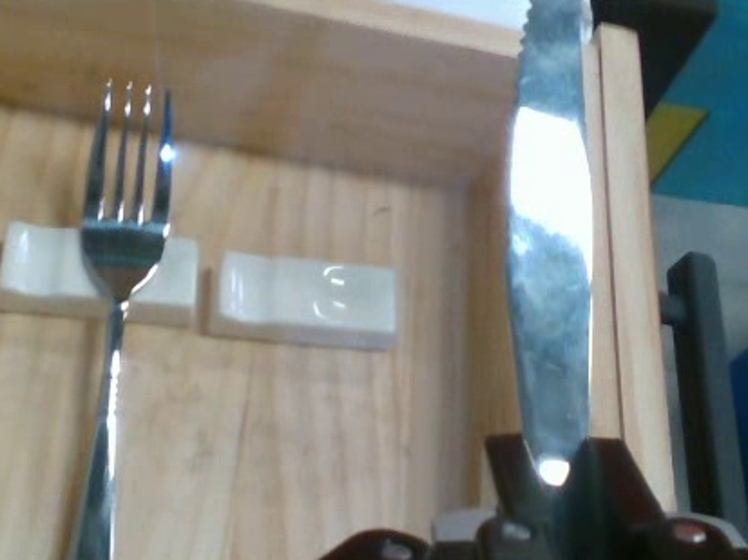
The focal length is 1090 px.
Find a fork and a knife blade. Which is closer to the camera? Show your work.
Fork: at (124, 234), depth ≈ 42.0 cm
Knife blade: at (549, 176), depth ≈ 18.3 cm
Comparison: 18.3 < 42.0
Answer: knife blade
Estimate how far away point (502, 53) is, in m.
0.43
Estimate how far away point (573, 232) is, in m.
0.18
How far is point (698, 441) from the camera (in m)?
0.42
